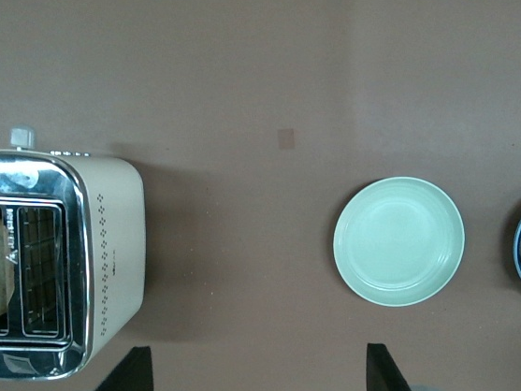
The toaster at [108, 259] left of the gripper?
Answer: yes
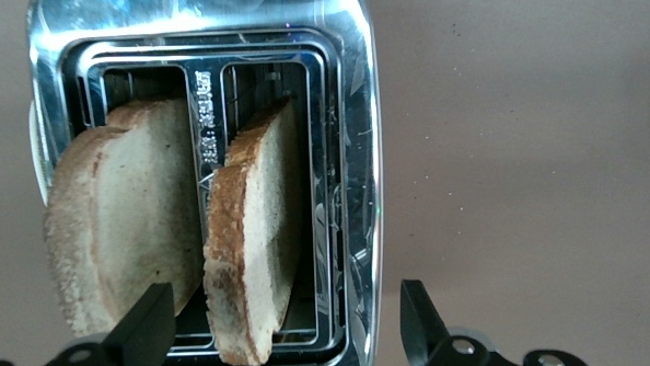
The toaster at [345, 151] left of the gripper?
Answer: no
